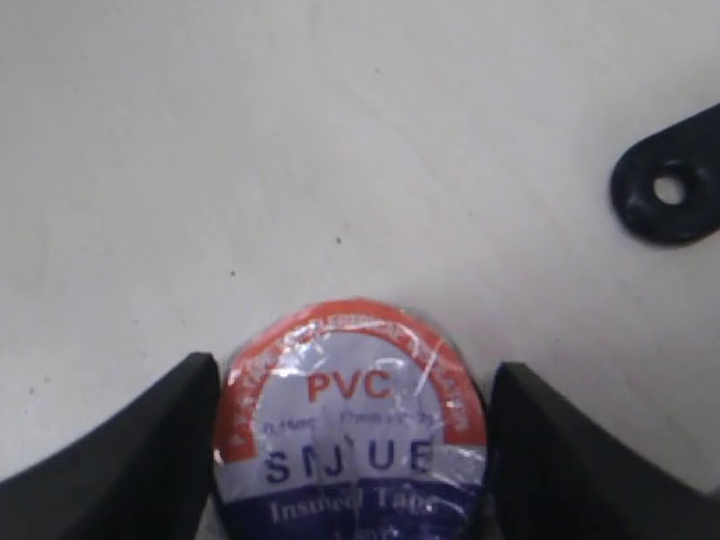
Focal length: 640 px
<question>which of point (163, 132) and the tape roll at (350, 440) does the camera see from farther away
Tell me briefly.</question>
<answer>Of the two, point (163, 132) and the tape roll at (350, 440), the farther is point (163, 132).</answer>
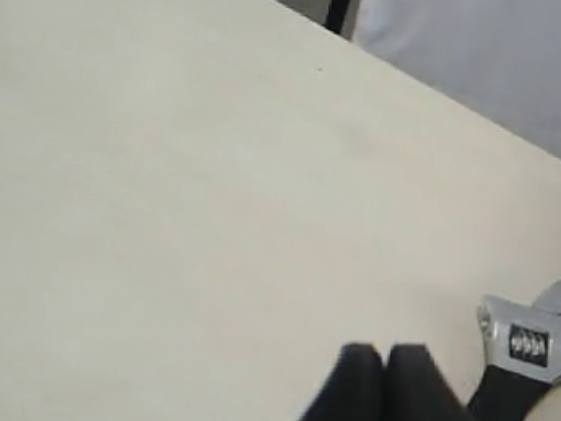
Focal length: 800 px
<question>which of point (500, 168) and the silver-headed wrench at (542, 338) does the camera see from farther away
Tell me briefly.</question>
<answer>Of the two, point (500, 168) and the silver-headed wrench at (542, 338), the farther is point (500, 168).</answer>
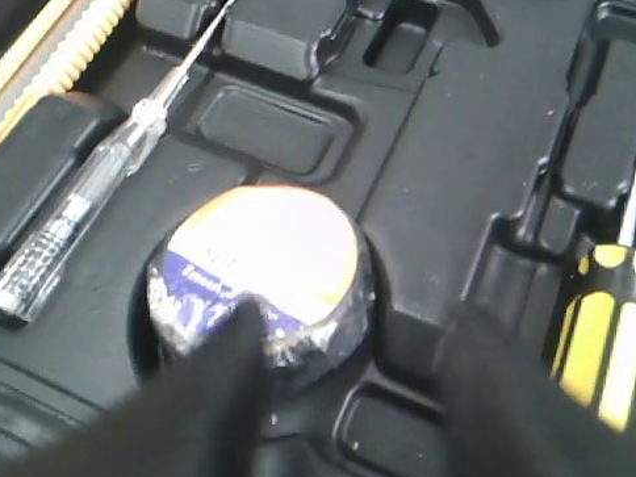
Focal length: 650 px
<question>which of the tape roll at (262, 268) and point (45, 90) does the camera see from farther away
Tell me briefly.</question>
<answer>Of the two, the tape roll at (262, 268) and point (45, 90), the farther is point (45, 90).</answer>
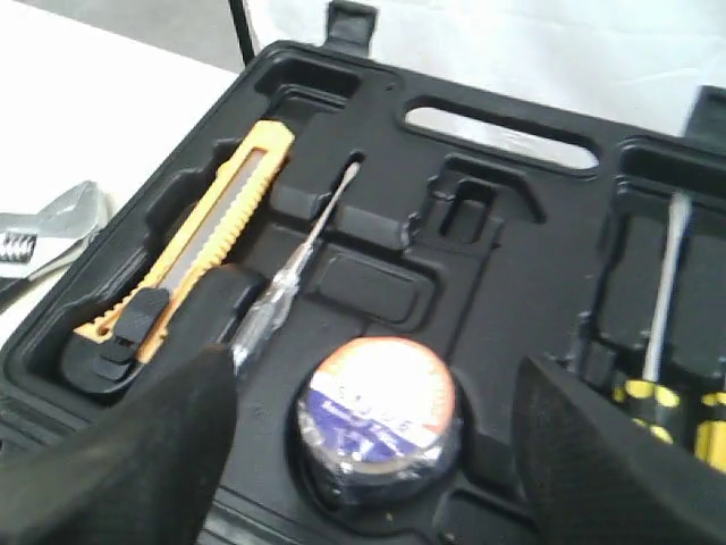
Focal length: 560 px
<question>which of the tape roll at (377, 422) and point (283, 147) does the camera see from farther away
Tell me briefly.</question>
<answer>Of the two, the tape roll at (377, 422) and point (283, 147), the farther is point (283, 147).</answer>
